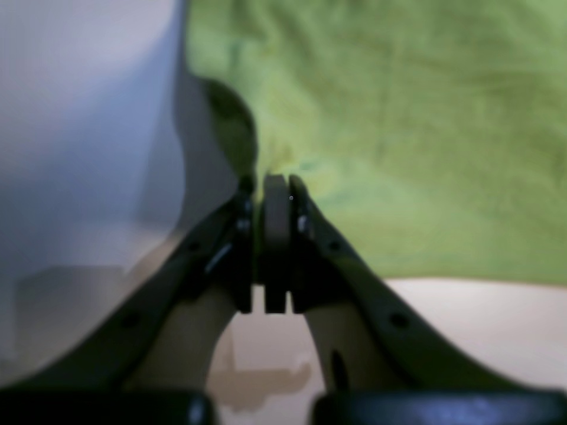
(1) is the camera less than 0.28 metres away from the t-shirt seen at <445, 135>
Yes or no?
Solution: Yes
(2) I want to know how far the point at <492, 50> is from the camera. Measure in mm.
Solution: Looks like 172 millimetres.
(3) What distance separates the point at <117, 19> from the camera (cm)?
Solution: About 14.9 centimetres.
